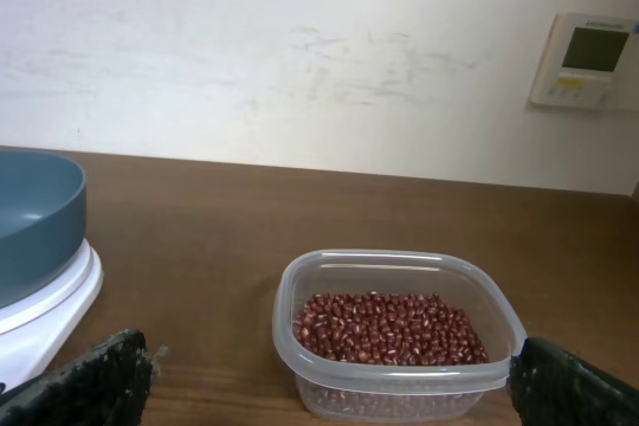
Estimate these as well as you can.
Sliding the scale at (14, 336) over to the bowl at (23, 185) would move it in the image in this vertical direction: up.
With the scale at (14, 336) as the reference, the container at (352, 392) lies to the right in the picture.
Pushing the bowl at (23, 185) to the container at (352, 392) moves it, in depth from the camera, closer
To place the container at (352, 392) at the bowl at (23, 185), the robot would have to move it horizontally to the left in the image.
